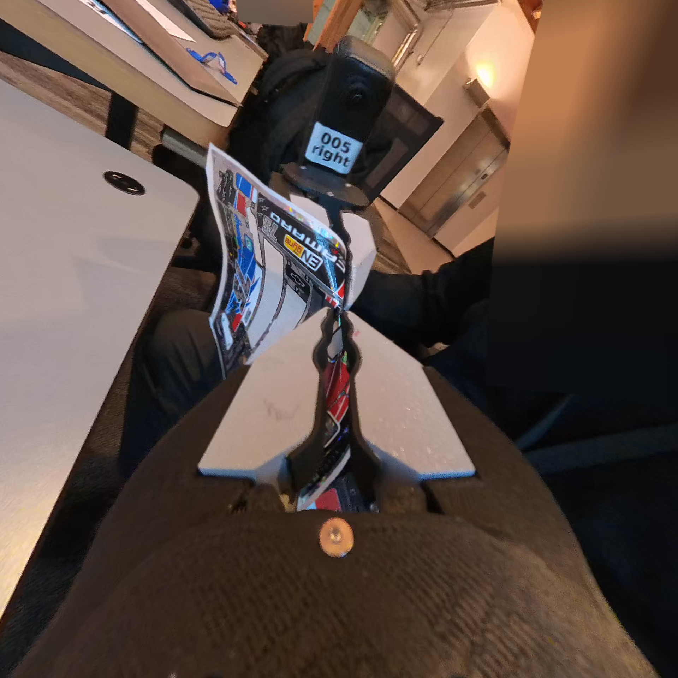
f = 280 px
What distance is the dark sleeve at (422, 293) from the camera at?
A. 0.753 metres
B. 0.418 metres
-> B
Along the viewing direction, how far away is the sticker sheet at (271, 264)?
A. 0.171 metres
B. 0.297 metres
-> A
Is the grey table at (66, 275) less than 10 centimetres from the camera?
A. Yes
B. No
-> B
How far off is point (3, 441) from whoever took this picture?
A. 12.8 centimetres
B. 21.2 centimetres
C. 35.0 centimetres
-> A
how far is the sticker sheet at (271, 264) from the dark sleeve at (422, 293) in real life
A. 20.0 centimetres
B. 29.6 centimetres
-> B
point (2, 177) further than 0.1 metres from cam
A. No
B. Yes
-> B
